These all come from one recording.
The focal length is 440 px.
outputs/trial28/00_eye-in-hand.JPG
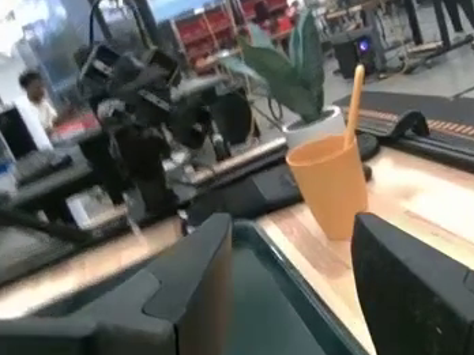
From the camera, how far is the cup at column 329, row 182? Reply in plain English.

Approximately 48.4 cm.

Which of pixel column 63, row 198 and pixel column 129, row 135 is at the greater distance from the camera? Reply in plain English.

That would be pixel column 63, row 198.

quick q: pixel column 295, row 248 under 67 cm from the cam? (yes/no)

yes

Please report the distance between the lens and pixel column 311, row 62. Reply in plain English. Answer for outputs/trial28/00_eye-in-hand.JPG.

Its depth is about 64.4 cm.

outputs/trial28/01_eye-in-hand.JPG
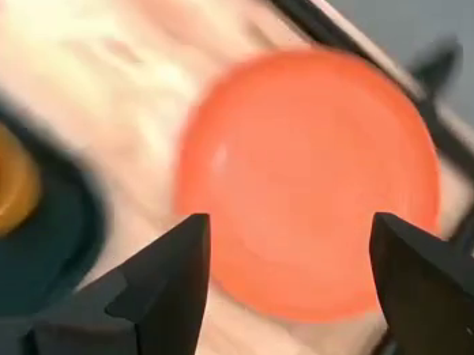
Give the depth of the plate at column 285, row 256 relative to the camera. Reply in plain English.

The plate at column 285, row 256 sits about 42.0 cm away.

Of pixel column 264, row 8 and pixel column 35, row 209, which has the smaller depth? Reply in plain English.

Pixel column 35, row 209, by the look of it.

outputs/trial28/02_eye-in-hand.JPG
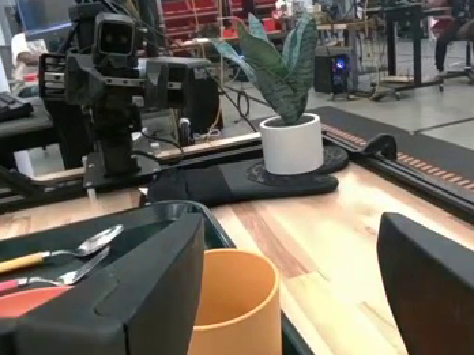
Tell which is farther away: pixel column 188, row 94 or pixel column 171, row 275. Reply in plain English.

Pixel column 188, row 94 is the more distant one.

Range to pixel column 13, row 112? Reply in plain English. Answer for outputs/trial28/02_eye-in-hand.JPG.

Roughly 125.9 cm.

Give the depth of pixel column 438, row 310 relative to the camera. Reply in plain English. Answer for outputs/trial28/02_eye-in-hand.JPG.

Pixel column 438, row 310 sits about 7.8 cm away.

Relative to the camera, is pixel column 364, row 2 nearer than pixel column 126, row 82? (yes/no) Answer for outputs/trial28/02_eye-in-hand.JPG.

no

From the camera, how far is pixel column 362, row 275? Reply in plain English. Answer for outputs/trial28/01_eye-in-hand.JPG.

Somewhere near 41.7 cm.

